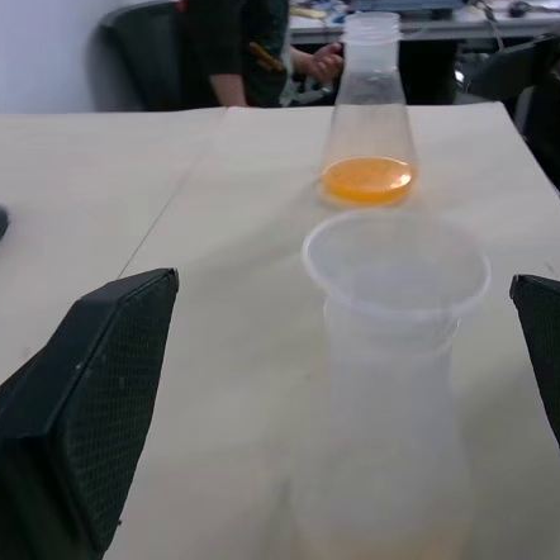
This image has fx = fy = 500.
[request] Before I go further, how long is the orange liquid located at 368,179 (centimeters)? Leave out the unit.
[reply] 9.1
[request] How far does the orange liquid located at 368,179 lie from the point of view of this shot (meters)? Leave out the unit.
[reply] 0.492
